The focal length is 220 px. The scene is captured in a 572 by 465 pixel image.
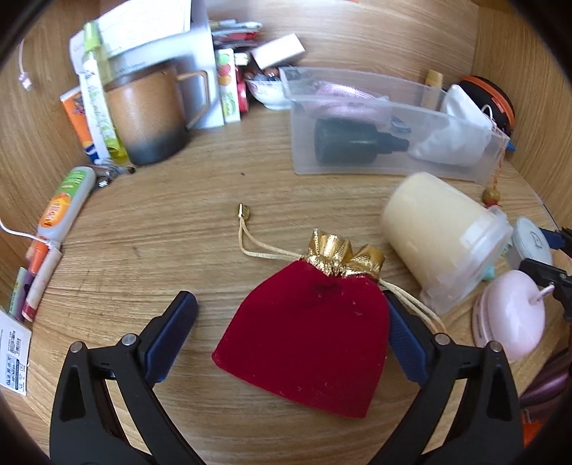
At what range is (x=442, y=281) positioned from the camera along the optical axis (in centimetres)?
7.8

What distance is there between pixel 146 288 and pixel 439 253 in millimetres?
169

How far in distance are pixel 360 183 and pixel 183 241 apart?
15.3cm

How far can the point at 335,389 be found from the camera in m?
0.076

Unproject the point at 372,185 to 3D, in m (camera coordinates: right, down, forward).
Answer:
(0.077, -0.042, 0.183)

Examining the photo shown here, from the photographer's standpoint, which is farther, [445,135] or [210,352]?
[445,135]

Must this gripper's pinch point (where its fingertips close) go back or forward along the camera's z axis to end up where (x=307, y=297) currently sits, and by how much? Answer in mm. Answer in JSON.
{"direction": "back", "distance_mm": 30}

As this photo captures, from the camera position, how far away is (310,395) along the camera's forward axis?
0.076 m

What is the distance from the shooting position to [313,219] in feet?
0.513

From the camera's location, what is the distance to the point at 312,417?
0.076 m

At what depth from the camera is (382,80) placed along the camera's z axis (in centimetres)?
23.5

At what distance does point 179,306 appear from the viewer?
0.091 meters

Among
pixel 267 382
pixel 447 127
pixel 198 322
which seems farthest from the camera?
pixel 447 127

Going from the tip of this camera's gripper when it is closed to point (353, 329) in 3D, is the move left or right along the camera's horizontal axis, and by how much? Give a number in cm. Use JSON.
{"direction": "right", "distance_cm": 3.1}

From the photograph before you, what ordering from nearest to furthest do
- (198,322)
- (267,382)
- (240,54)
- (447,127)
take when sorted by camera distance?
(267,382) → (198,322) → (447,127) → (240,54)

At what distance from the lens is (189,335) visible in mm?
103

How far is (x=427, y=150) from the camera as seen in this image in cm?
16.6

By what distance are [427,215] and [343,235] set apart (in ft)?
0.208

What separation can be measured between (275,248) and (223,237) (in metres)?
0.038

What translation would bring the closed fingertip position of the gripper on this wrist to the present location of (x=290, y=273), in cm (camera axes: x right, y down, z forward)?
(0.3, -1.4, -2.4)

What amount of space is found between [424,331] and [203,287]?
4.68 inches

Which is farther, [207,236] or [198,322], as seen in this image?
[207,236]

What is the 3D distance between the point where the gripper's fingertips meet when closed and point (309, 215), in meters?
0.057

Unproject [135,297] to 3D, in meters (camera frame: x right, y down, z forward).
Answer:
(-0.099, 0.043, 0.115)

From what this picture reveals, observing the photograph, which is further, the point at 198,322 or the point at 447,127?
the point at 447,127

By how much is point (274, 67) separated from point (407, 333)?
0.342 metres

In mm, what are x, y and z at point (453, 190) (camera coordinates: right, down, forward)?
(93, -23, 94)
